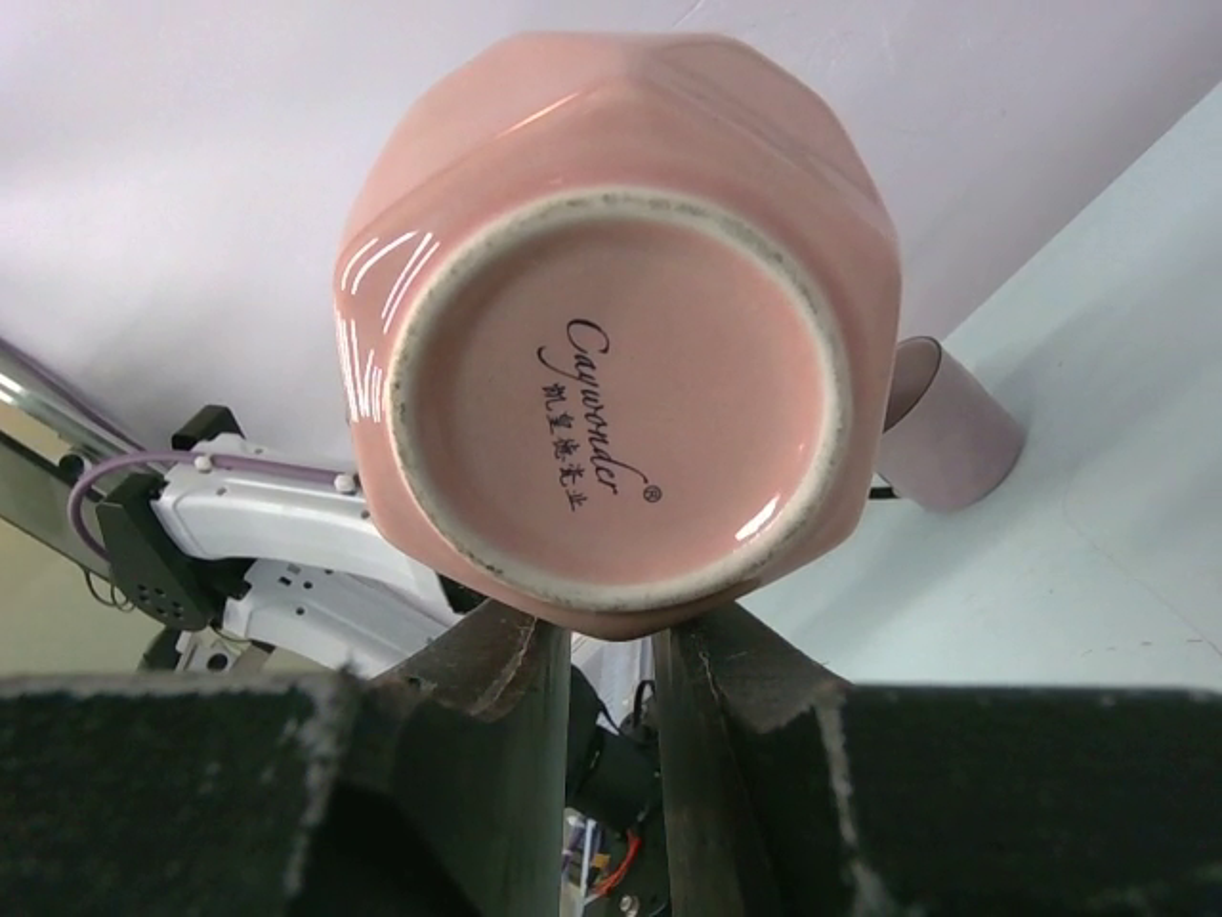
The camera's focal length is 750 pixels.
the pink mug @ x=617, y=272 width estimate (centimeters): 6.7
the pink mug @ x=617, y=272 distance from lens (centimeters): 8.4
